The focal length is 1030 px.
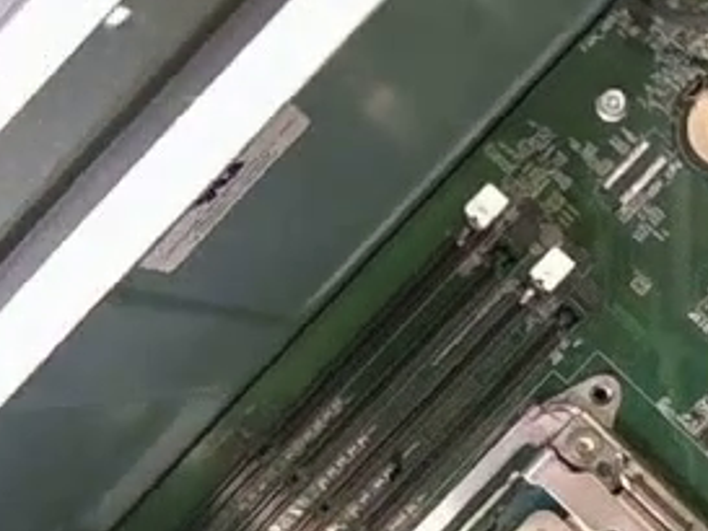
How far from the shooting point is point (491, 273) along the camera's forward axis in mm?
243

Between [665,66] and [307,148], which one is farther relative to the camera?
[665,66]

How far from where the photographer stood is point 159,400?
20.5cm

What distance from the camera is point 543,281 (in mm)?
229

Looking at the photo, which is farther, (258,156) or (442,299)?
(442,299)

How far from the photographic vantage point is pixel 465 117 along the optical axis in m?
0.228

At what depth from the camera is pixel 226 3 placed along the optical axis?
106 millimetres

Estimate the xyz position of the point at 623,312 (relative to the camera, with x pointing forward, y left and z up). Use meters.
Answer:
(0.243, -0.065, -0.011)

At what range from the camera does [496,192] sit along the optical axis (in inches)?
9.12

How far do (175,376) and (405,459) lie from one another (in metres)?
0.068

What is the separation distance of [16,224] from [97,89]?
0.015 metres

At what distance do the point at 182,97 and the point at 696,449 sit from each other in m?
0.174

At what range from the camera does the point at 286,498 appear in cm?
24.9

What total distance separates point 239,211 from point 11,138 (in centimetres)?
5.4

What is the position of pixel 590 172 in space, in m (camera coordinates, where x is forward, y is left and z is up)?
(0.247, -0.057, 0.022)

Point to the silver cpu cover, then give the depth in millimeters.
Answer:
[678, 524], 230 millimeters

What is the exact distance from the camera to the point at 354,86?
6.12 inches

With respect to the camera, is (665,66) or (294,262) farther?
(665,66)
